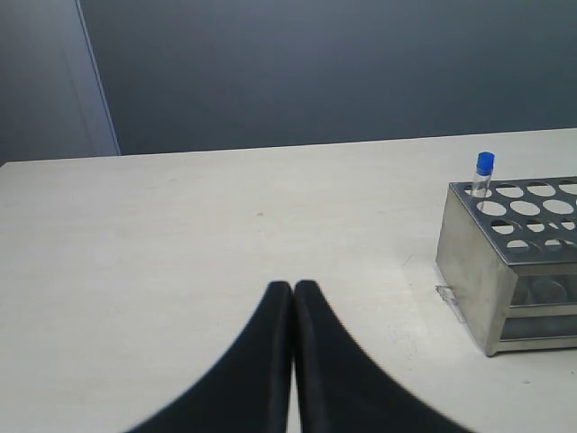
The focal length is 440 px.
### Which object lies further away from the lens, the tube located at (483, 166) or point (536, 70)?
point (536, 70)

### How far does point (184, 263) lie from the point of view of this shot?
approx. 45.7cm

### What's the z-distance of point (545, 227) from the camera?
approx. 33.6cm

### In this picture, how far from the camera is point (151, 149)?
approx. 102.1cm

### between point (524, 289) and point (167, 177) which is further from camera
point (167, 177)

